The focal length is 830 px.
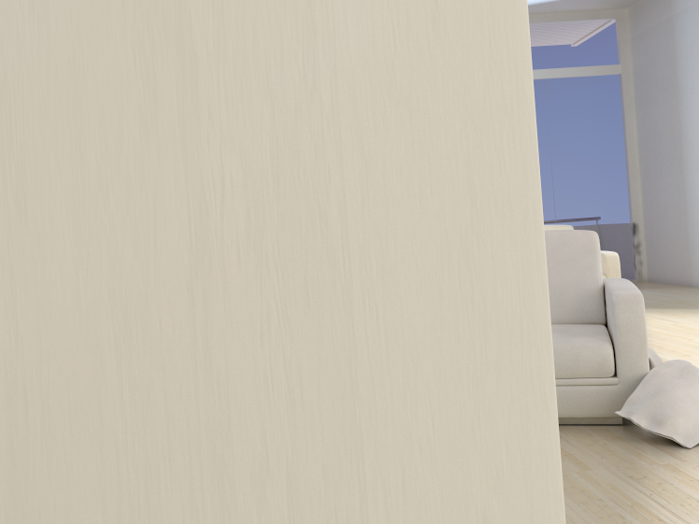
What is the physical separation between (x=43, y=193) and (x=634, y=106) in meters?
11.2

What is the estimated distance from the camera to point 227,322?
66 cm

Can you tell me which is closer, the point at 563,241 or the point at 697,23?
the point at 563,241

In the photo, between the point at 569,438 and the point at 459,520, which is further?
the point at 569,438

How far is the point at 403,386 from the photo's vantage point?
0.67 m

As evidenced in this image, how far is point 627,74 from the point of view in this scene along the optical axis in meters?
10.9

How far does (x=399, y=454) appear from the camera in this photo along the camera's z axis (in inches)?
26.6

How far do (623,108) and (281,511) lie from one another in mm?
11160

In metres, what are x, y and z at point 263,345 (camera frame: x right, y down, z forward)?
(-0.07, 0.07, 0.66)

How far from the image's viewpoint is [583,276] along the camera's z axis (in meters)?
4.24

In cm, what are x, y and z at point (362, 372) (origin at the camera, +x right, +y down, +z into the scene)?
(1, 9, 67)

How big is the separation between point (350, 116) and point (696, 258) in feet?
32.5

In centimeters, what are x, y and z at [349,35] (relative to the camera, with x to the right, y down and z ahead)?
(0, -18, 66)

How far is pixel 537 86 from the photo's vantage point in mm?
10874

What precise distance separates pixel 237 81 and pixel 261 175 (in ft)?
0.25

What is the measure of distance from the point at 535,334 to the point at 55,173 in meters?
0.41

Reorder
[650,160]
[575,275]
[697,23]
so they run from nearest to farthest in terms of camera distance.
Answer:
[575,275]
[697,23]
[650,160]

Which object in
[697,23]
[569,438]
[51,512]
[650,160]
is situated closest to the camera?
[51,512]

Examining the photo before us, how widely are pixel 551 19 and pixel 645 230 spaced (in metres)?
3.01

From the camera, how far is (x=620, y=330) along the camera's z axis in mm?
3649

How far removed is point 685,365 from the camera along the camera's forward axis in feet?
12.2

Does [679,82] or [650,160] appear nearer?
[679,82]

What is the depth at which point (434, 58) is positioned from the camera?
67 centimetres
